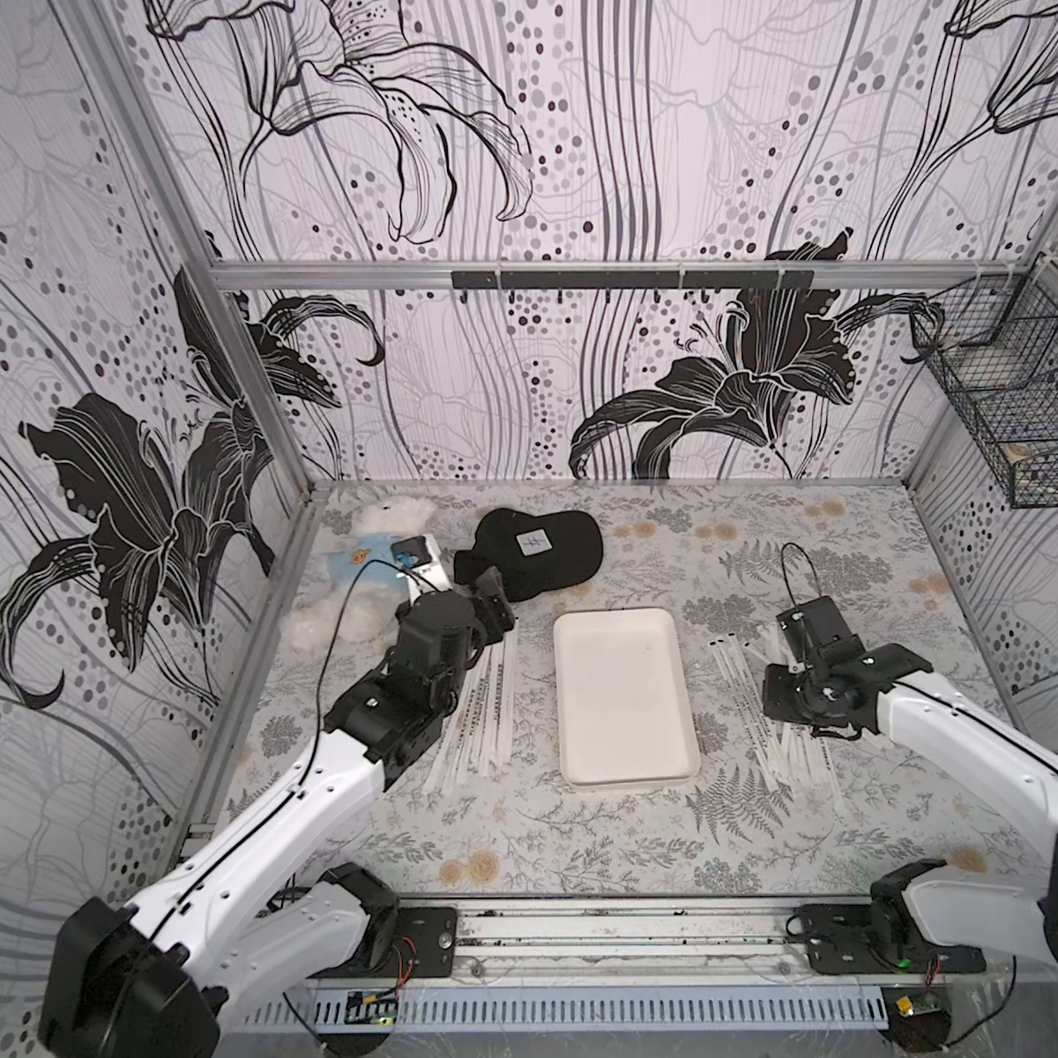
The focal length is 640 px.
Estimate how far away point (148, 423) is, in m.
0.834
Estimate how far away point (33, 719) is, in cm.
67.2
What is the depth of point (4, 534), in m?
0.627
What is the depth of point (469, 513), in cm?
119.0
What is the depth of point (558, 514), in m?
1.205
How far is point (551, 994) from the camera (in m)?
0.724
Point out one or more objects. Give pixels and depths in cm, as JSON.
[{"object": "black wire basket", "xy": [1046, 391], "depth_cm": 90.6}]
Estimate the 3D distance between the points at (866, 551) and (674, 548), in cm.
33.8
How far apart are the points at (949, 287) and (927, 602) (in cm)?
49.0
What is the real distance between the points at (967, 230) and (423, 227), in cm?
77.2
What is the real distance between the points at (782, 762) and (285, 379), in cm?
98.5
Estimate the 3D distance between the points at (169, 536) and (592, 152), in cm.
76.4
